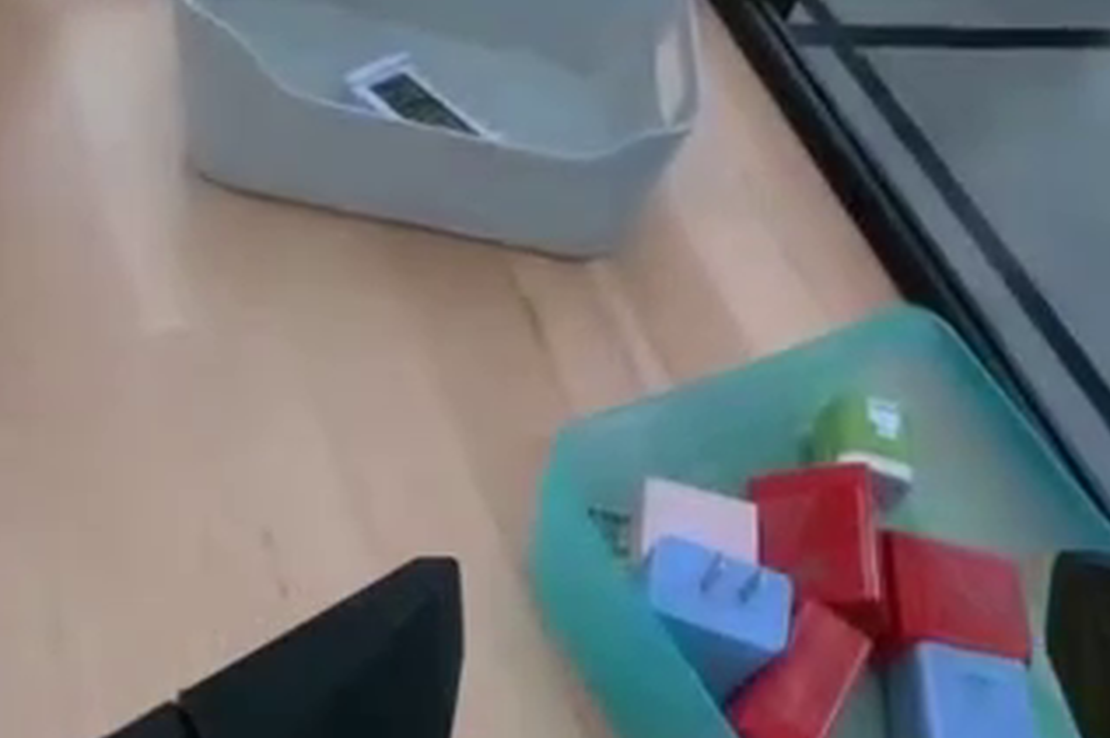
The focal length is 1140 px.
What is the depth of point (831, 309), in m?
0.524
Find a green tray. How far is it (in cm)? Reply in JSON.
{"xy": [898, 355], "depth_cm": 44.5}
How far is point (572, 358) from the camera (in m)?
0.451
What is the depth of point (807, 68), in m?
0.604
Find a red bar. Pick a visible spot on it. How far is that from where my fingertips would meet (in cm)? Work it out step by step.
Where the fingertips would meet: at (774, 607), depth ≈ 10.9 cm
Red bar: at (789, 704), depth ≈ 33.9 cm
Forward = object depth - fingertip depth = 33.9 - 10.9 = 23.0 cm
Right of the fingertips ≈ 2.7 cm
Down from the fingertips ≈ 6.8 cm
Total distance = √(forward² + right² + down²) = √(23.0² + 2.7² + 6.8²) = 24.1 cm
